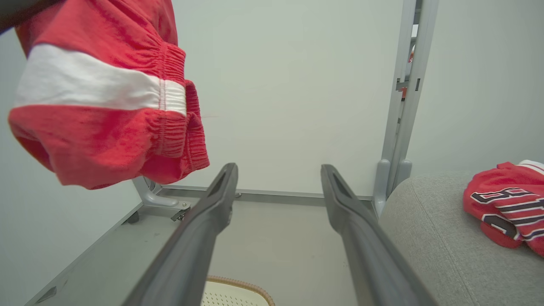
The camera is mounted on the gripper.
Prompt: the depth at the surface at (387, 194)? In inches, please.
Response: Approximately 28.2 in.

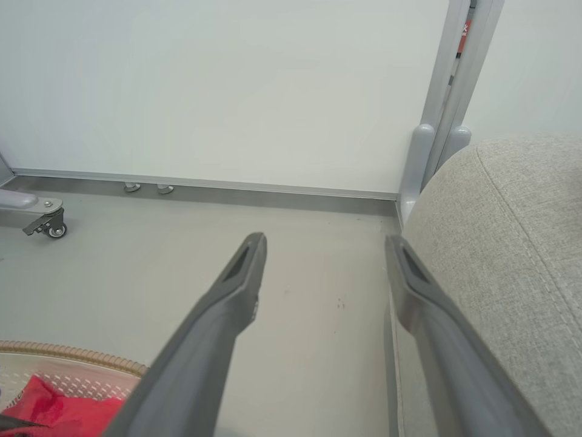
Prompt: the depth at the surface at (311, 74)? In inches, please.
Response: Approximately 19.4 in.

